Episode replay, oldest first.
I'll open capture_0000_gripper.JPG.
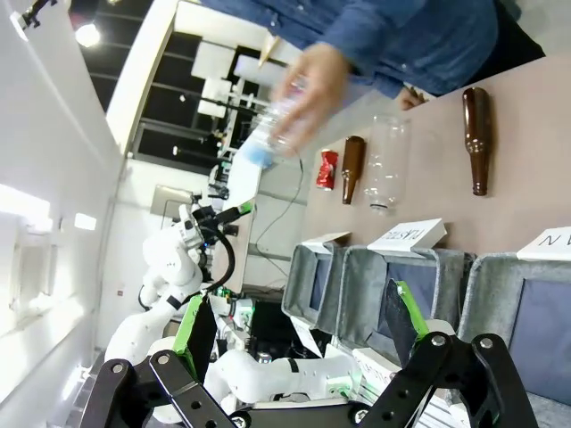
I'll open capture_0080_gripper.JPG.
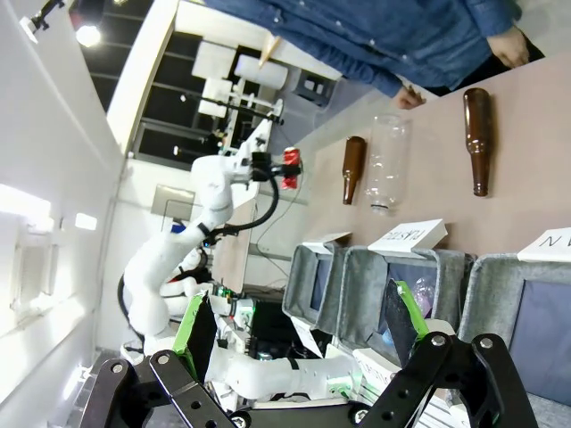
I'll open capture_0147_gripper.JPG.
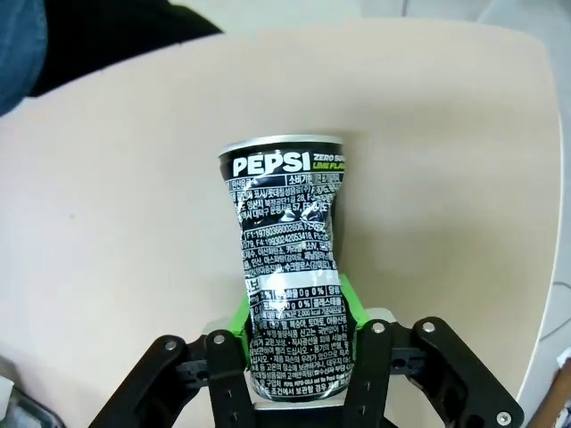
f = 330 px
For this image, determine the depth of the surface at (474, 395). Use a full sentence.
Seen from the camera, the surface at (474, 395) lies at a depth of 69 millimetres.
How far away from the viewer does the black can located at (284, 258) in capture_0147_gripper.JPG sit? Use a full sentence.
The photo places the black can located at (284, 258) in capture_0147_gripper.JPG at a depth of 119 millimetres.
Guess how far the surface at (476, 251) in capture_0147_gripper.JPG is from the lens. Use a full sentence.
The surface at (476, 251) in capture_0147_gripper.JPG lies at roughly 137 millimetres from the camera.
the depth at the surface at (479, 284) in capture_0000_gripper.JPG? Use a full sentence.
The distance between the lens and the surface at (479, 284) in capture_0000_gripper.JPG is 355 millimetres.
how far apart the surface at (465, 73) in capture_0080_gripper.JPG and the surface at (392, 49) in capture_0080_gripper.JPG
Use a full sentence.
Between the surface at (465, 73) in capture_0080_gripper.JPG and the surface at (392, 49) in capture_0080_gripper.JPG, the distance is 168 millimetres.
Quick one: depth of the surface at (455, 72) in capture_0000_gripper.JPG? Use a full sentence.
The distance between the lens and the surface at (455, 72) in capture_0000_gripper.JPG is 517 millimetres.
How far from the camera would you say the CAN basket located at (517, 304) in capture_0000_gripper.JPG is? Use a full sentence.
The z-distance from the camera to the CAN basket located at (517, 304) in capture_0000_gripper.JPG is 343 millimetres.
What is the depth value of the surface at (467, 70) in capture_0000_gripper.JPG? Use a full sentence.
The distance between the camera and the surface at (467, 70) in capture_0000_gripper.JPG comes out to 504 millimetres.
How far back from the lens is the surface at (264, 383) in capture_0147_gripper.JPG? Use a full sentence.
From where the picture was taken, the surface at (264, 383) in capture_0147_gripper.JPG is about 113 millimetres away.
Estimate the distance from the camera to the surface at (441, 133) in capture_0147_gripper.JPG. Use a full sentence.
From where the picture was taken, the surface at (441, 133) in capture_0147_gripper.JPG is about 135 millimetres away.
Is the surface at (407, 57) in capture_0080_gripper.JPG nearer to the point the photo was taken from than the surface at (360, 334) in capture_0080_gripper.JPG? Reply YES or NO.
YES
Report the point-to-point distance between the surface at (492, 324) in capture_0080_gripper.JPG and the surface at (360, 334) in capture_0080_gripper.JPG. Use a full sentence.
The distance of the surface at (492, 324) in capture_0080_gripper.JPG from the surface at (360, 334) in capture_0080_gripper.JPG is about 361 millimetres.
